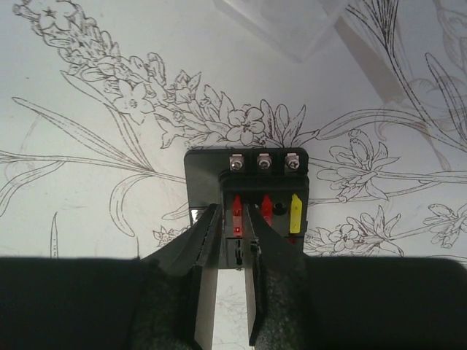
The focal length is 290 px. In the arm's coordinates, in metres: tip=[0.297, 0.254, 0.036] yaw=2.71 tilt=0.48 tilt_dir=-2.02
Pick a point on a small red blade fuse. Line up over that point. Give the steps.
Small red blade fuse: pixel (237, 202)
Spot straight below the gripper: (225, 205)
Offset right in the image: about 0.006 m
Offset up in the image: about 0.003 m
Image right, in the arm's axes = (cos(yaw), sin(yaw)) = (cos(2.71), sin(2.71)) = (-0.908, 0.418)
Image up, in the arm's axes = (-sin(yaw), cos(yaw)) = (-0.418, -0.908)
Move = offset right * image right + offset up * image up = 0.006 * (-0.908, 0.418) + 0.003 * (-0.418, -0.908) = (-0.007, 0.000) m
Goal = tip + move = (0.297, 0.254) + (-0.007, 0.000) = (0.290, 0.254) m
Distance to move = sqrt((-0.007)^2 + 0.000^2) = 0.007 m
Lined up already (within 0.02 m)? 0.007 < 0.02, so yes
